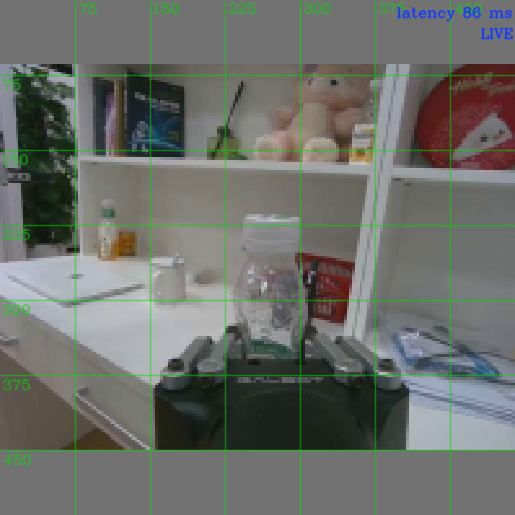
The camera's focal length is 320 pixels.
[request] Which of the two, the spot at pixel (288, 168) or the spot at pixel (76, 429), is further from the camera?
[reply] The spot at pixel (76, 429)
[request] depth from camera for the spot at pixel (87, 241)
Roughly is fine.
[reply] 1.13 meters
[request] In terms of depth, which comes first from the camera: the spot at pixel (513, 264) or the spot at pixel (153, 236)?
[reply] The spot at pixel (513, 264)
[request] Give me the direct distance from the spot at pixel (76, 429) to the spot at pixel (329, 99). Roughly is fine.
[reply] 1.51 meters
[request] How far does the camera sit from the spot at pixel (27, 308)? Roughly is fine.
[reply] 0.65 meters
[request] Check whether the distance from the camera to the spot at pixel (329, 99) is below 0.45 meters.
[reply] No
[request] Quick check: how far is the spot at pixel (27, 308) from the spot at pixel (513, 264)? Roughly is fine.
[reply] 1.02 meters
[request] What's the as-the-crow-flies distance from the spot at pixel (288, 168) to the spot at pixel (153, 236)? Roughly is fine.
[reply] 0.78 meters
